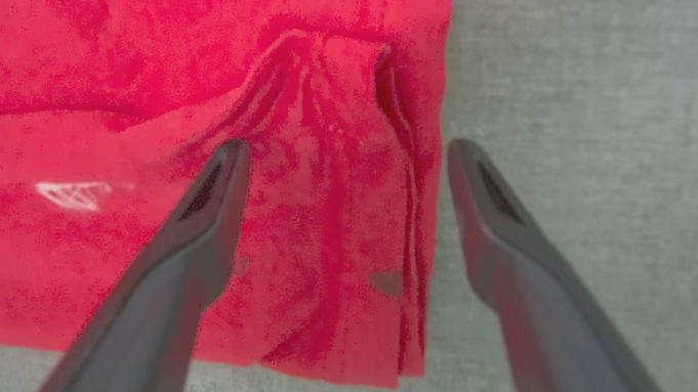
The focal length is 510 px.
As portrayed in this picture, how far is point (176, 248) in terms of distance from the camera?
0.262 ft

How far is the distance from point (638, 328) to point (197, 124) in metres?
0.119

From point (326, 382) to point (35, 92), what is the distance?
107 millimetres

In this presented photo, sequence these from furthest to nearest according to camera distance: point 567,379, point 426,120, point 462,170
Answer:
point 426,120 > point 462,170 > point 567,379

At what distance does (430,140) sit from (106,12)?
3.37 inches

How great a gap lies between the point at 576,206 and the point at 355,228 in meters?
0.053

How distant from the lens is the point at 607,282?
127 millimetres

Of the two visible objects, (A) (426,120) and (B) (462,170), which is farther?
(A) (426,120)

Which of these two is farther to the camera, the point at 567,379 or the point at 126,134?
the point at 126,134

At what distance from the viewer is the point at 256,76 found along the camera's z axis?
0.374 feet

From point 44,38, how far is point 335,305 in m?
0.100

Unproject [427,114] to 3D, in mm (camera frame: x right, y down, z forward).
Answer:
(19, -19, 118)

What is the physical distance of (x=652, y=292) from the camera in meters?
0.126

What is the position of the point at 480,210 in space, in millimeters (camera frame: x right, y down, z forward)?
(22, 2, 87)

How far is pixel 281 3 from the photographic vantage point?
114mm

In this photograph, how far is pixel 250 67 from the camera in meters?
0.116

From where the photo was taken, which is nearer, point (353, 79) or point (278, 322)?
point (353, 79)

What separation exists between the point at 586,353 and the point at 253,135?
0.083 meters

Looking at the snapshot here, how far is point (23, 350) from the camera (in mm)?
150

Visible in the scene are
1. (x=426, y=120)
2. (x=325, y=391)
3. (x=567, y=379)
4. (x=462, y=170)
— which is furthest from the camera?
(x=325, y=391)

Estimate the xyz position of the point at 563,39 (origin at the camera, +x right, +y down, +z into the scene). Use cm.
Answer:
(4.9, -3.6, 11.3)

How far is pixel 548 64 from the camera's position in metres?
0.114

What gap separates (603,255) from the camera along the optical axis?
4.92 inches
